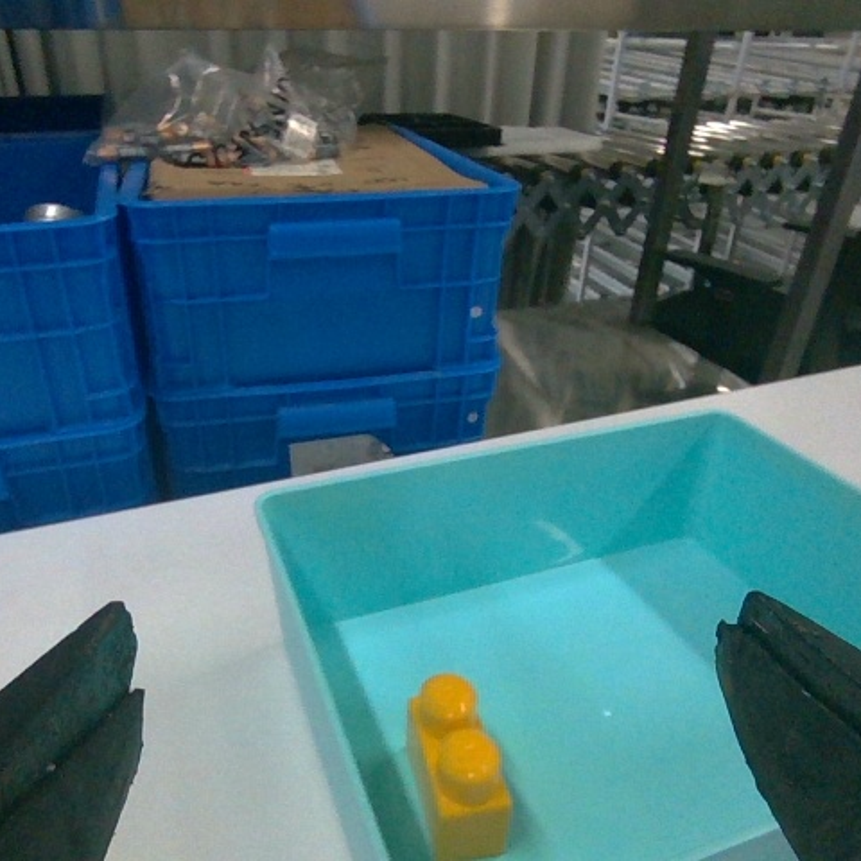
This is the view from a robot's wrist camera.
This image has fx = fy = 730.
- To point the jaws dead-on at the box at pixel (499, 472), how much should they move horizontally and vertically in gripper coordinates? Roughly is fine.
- right 7 centimetres, then down 16 centimetres
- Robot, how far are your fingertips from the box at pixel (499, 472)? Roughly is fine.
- about 34 centimetres
